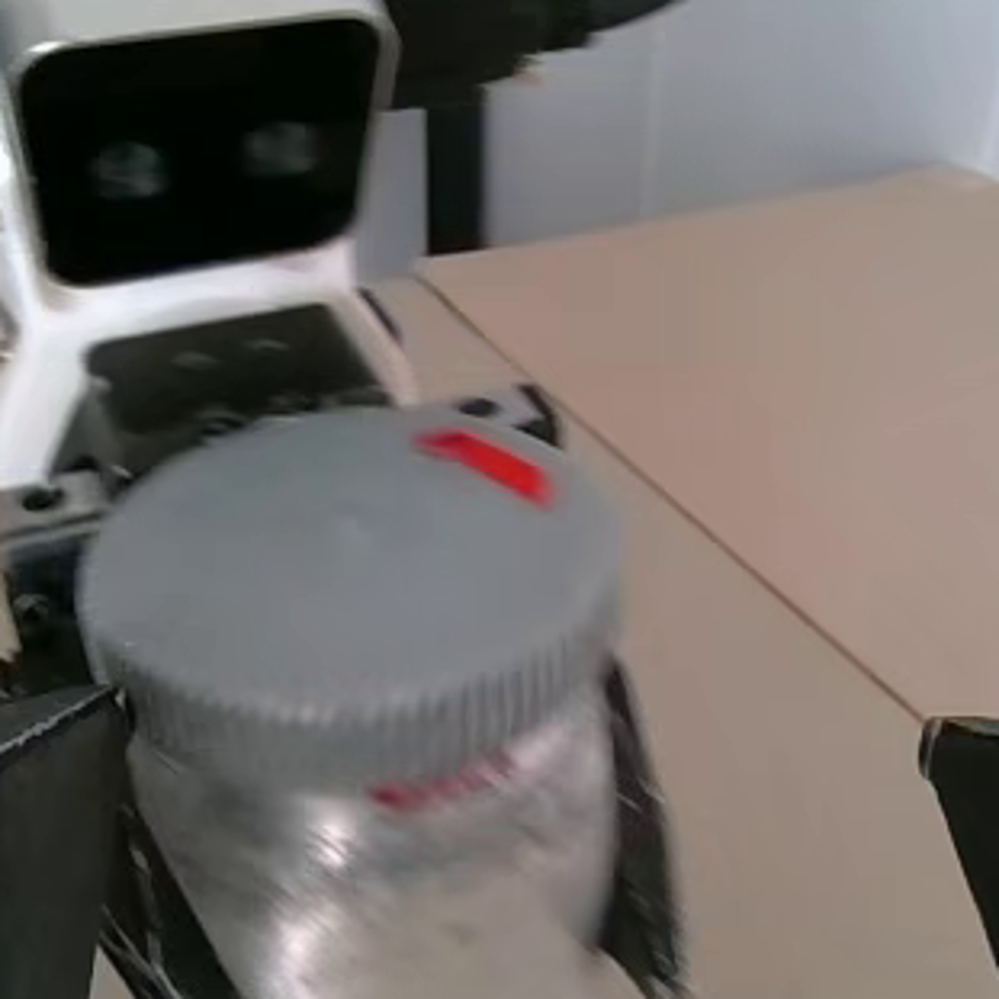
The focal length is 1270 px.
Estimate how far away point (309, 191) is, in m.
0.154
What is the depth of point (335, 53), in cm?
13.7
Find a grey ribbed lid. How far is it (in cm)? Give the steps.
Location: (342, 595)
Opposite edges: (78, 609), (617, 588)
Size in pixels = sqrt((617 - 78)**2 + (609 - 588)**2) = 539 px
True size ~ 4.8 cm
Distance = focal length * true size / size in pixels = 1270 * 4.8 / 539 = 11.3 cm
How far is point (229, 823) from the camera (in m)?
0.108
